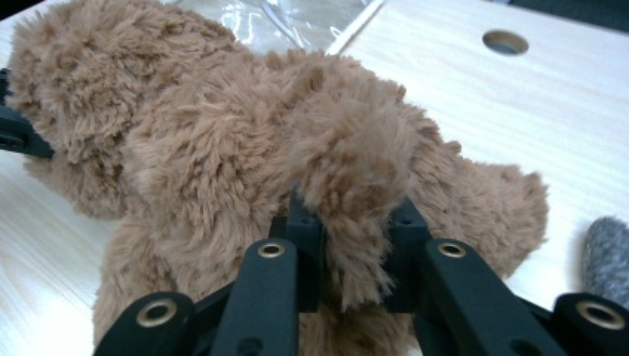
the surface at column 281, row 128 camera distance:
10.4 centimeters
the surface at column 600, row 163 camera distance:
26.6 centimeters
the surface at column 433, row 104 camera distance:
30.6 centimeters
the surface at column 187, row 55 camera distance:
15.2 centimeters
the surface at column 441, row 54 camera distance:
35.2 centimeters
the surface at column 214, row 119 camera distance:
10.8 centimeters
